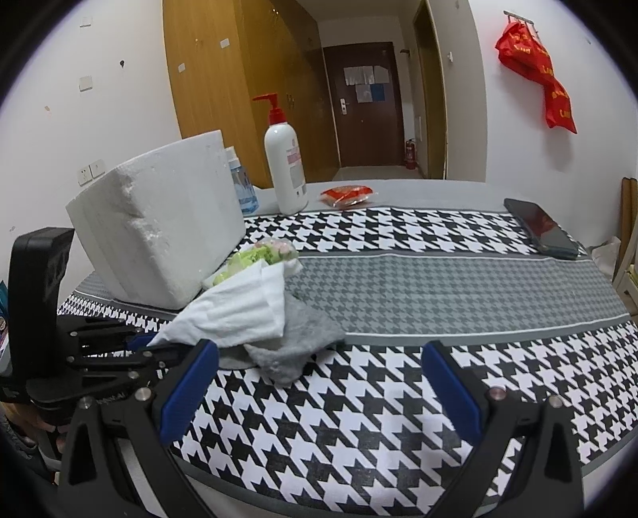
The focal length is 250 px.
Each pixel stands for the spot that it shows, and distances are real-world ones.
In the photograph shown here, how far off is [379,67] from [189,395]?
396.9 cm

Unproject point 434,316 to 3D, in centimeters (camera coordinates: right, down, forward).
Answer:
(9.1, 3.6, 17.7)

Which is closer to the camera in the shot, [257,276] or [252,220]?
[257,276]

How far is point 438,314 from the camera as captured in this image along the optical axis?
0.584 ft

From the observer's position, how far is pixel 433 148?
2.24 m

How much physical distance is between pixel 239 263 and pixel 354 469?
18.7 centimetres

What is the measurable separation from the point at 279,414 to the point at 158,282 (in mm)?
171

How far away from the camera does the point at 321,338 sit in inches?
6.12

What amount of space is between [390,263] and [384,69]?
3789 millimetres

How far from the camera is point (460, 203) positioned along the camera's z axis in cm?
33.9

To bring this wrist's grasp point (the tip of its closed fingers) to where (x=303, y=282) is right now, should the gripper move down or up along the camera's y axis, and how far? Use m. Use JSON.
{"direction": "up", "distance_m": 0.026}

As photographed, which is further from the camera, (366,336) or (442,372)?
(366,336)

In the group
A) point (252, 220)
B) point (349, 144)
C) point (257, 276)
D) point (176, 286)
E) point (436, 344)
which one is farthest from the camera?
point (349, 144)

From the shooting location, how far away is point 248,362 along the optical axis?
0.553 ft

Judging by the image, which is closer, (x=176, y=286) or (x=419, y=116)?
(x=176, y=286)

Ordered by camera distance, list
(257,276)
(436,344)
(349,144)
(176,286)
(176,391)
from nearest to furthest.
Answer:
(176,391) → (436,344) → (257,276) → (176,286) → (349,144)

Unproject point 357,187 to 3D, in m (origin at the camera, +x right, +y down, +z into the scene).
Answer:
(0.059, -0.130, 0.363)

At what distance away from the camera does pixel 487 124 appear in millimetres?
819

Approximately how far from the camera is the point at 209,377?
0.10 metres

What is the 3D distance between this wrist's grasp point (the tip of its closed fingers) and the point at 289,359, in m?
0.03

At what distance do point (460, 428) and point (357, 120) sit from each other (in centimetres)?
388.9

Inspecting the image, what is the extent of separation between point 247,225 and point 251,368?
0.878ft

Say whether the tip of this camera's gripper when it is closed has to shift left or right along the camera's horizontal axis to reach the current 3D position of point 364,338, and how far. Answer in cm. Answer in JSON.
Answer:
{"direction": "right", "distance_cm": 3.2}

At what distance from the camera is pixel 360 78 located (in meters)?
2.71

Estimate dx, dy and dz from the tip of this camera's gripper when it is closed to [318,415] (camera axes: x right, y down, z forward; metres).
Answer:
(-0.002, 0.051, 0.001)

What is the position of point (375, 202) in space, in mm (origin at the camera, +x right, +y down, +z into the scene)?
(89, -110, 375)

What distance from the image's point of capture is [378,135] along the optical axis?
3.21 meters
